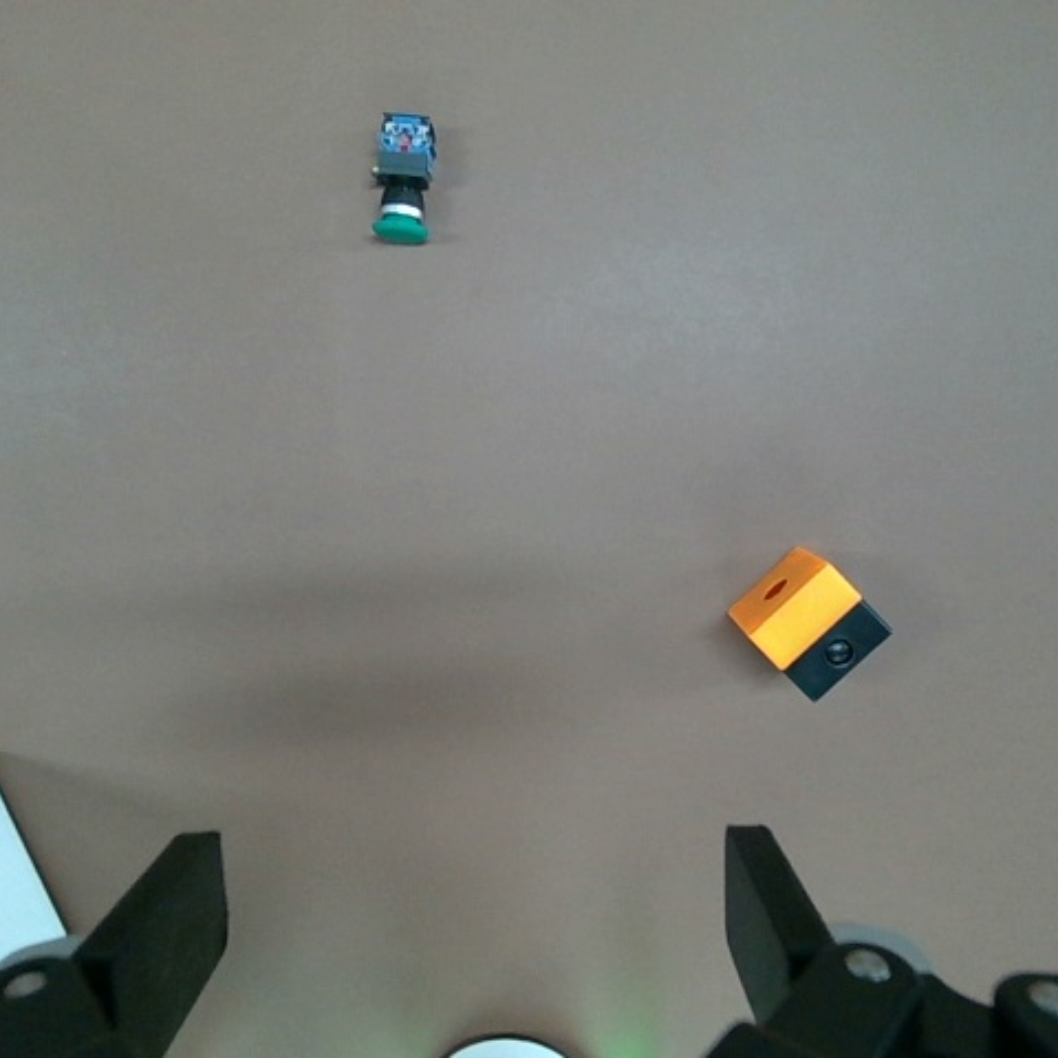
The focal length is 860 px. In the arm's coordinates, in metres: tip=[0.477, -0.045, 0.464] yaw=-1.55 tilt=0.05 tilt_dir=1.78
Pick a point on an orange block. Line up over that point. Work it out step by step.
Orange block: pixel (803, 596)
Where the gripper would land: (542, 533)
Gap right in the image ~ 0.172 m
Gap up in the image ~ -0.034 m
Image right, in the arm's axes = (cos(yaw), sin(yaw)) = (cos(-1.55), sin(-1.55)) = (0.021, -1.000)
Image up, in the arm's axes = (-sin(yaw), cos(yaw)) = (1.000, 0.021)
Move = gap right * image right + gap up * image up = 0.172 * (0.021, -1.000) + (-0.034) * (1.000, 0.021) = (-0.030, -0.173) m
New position = tip + move = (0.477, -0.045) + (-0.030, -0.173) = (0.447, -0.218) m
Distance to move = sqrt((-0.030)**2 + (-0.173)**2) = 0.176 m
Lined up before the move (within 0.02 m)? 0.176 >= 0.02, so no
